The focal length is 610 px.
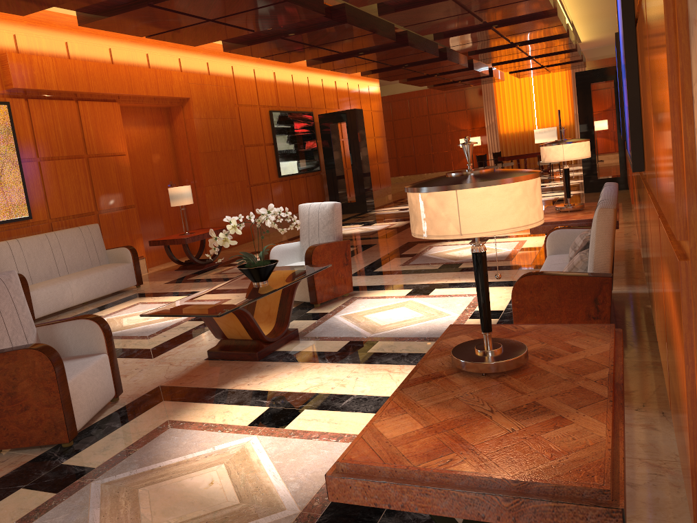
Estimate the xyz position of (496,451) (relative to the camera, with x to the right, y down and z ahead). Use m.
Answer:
(0.38, 0.49, 1.58)

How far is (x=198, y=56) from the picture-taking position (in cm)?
1090

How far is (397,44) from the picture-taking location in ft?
37.1

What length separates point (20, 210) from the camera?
7.47m

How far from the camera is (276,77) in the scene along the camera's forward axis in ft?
43.8

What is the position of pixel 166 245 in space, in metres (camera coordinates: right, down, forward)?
(-2.67, -0.24, 8.95)

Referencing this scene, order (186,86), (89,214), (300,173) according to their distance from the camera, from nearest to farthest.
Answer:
(89,214)
(186,86)
(300,173)

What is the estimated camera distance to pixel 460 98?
80.8ft

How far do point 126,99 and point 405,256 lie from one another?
4951 millimetres

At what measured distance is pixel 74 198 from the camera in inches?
326

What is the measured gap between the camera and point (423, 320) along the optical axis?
16.4ft

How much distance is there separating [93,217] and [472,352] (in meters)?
7.63

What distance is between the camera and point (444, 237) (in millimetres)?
1937

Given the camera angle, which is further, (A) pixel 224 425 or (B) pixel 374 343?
(B) pixel 374 343

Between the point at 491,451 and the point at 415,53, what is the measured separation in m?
11.6

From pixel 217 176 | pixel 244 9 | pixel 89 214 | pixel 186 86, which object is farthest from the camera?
pixel 217 176

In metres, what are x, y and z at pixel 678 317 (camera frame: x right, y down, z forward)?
(0.89, 0.15, 1.65)

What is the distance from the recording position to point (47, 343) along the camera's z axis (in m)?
3.94

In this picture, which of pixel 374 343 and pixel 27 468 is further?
pixel 374 343

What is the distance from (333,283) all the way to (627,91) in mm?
3509

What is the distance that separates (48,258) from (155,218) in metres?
2.90

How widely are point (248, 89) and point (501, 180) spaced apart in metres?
11.2

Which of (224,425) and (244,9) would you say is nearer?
(224,425)
